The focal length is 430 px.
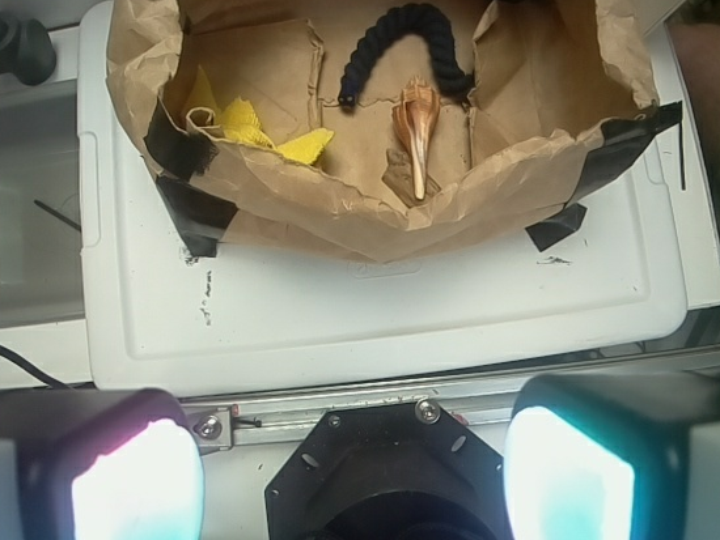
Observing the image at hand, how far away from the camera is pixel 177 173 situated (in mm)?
188

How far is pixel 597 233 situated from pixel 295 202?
0.772 feet

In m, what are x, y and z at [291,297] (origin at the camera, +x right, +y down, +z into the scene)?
(-0.047, 0.019, 0.295)

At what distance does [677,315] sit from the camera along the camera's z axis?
30.7 cm

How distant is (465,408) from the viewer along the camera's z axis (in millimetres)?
294

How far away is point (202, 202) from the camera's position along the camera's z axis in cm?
21.8

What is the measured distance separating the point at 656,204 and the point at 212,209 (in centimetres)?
30.7

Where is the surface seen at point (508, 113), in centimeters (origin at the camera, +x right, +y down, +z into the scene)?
(10.3, -10.9, 29.9)

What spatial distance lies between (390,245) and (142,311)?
0.199m

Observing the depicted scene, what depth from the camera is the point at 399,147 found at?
296 millimetres

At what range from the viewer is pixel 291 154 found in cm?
26.6

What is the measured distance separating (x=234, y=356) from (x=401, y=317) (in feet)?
0.382

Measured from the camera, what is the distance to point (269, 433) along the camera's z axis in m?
0.290

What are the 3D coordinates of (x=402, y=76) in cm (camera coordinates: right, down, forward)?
(3.0, -13.5, 29.9)

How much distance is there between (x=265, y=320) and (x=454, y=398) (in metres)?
0.139

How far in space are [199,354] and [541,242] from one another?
0.248 meters

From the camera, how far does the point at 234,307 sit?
0.293 metres

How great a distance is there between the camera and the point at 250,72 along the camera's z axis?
288 millimetres
